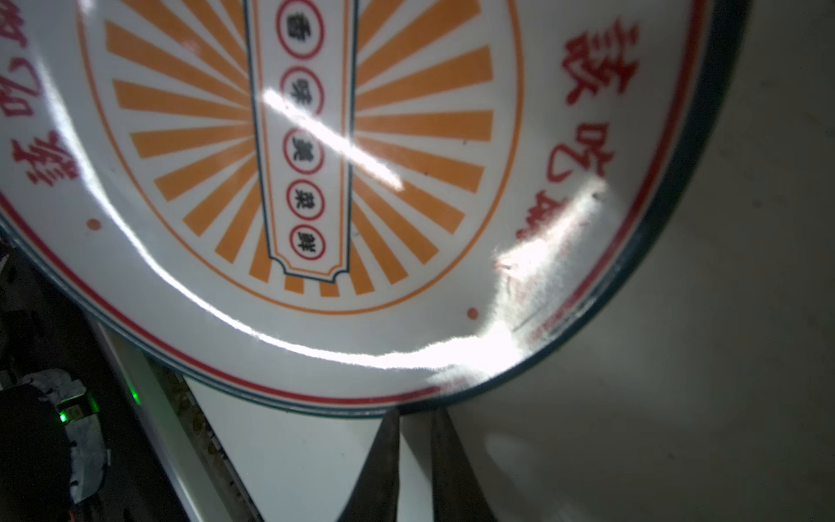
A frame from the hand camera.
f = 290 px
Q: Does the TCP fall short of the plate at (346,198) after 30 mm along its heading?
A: no
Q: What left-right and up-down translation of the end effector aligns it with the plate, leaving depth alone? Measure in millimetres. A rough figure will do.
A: 18 mm to the left / 64 mm up
